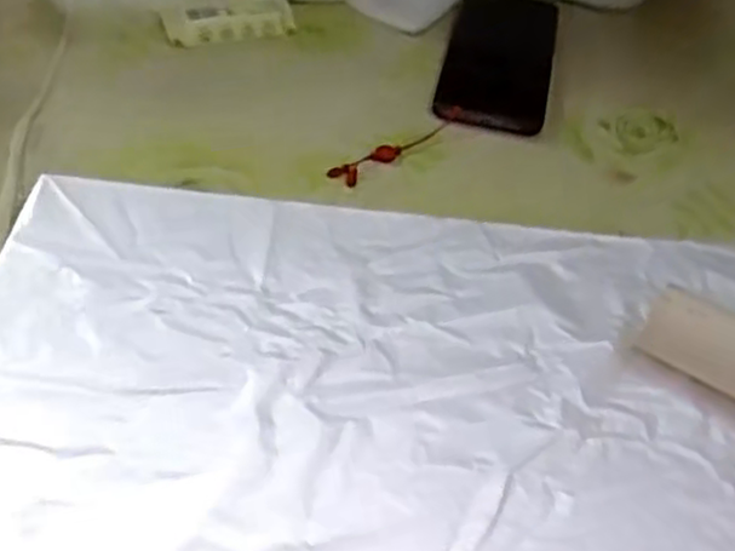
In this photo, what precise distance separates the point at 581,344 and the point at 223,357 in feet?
0.64

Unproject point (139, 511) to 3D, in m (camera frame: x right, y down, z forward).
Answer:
(-0.104, 0.108, 0.394)

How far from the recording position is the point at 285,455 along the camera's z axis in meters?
0.42

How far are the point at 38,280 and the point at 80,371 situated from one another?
0.07 meters

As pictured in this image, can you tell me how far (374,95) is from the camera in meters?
0.61

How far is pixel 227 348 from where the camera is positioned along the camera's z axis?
0.46m

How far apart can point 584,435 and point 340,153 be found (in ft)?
0.80

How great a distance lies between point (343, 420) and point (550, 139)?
26.1 centimetres

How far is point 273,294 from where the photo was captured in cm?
48.3

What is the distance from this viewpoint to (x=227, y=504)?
0.40 metres

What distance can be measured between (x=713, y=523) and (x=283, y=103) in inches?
14.85

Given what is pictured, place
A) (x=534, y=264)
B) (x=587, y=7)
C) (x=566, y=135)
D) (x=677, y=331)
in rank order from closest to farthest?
(x=677, y=331) < (x=534, y=264) < (x=566, y=135) < (x=587, y=7)

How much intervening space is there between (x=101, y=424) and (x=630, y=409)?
0.27 metres

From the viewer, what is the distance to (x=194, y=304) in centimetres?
47.7

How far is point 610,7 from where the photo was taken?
2.284 ft

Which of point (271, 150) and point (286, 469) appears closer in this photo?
point (286, 469)

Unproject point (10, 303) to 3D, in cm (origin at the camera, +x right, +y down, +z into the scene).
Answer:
(-19.3, 1.5, 46.9)

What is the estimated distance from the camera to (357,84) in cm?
62.4

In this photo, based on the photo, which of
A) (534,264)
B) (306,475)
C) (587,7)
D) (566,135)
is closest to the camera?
(306,475)

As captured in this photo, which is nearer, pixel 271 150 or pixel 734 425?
pixel 734 425

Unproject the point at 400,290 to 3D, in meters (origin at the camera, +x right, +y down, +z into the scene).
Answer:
(0.019, 0.008, 0.492)

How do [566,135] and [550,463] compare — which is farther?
[566,135]

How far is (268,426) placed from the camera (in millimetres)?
430
